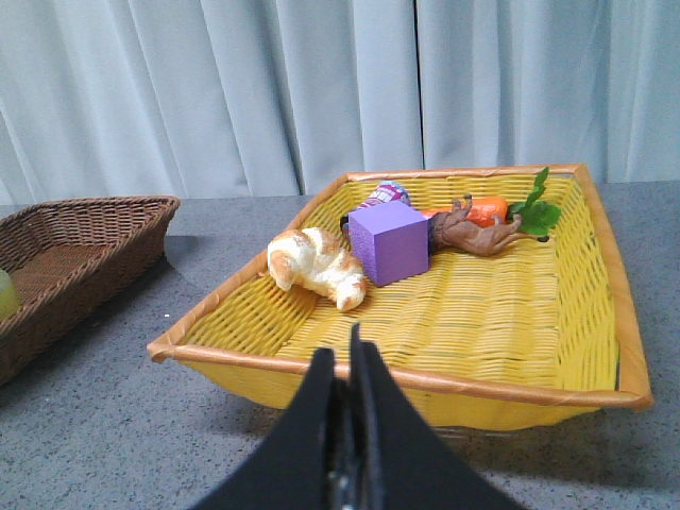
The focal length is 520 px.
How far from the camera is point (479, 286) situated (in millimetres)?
493

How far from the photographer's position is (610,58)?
645 millimetres

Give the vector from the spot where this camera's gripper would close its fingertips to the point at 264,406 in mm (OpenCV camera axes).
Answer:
(-57, 90, 275)

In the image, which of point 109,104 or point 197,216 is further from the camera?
point 109,104

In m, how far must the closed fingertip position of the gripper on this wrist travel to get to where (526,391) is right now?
0.187

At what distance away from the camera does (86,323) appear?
1.766ft

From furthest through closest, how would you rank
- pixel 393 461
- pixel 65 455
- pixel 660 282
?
pixel 660 282 > pixel 65 455 > pixel 393 461

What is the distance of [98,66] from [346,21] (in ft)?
1.329

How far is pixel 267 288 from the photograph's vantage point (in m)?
0.457

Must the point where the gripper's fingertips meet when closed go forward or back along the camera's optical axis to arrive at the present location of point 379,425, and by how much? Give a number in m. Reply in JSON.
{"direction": "back", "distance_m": 0.036}

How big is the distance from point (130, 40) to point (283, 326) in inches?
21.45

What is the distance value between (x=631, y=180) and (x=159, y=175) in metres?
0.709

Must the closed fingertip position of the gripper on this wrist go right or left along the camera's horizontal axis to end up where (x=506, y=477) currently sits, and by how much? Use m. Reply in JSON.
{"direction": "right", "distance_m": 0.097}

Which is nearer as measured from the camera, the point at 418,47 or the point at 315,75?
the point at 418,47

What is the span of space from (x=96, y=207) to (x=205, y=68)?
0.252 m

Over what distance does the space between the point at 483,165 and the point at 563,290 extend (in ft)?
1.065

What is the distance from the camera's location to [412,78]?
2.264 feet

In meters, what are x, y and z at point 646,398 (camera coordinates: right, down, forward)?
(0.151, 0.076, 0.257)

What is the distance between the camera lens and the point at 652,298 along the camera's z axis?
0.452 m

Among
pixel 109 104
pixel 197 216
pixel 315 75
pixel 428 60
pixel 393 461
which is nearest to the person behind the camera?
pixel 393 461

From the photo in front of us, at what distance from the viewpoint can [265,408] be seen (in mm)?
390

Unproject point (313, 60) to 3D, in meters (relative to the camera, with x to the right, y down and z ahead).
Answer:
(-0.031, -0.250, 0.718)

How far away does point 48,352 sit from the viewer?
49.9cm

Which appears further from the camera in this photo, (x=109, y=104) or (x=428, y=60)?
(x=109, y=104)

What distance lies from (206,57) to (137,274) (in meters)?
0.338

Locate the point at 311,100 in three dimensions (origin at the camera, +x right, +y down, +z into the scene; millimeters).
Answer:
(-35, -202, 742)

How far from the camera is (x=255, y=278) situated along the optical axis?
45.8 centimetres
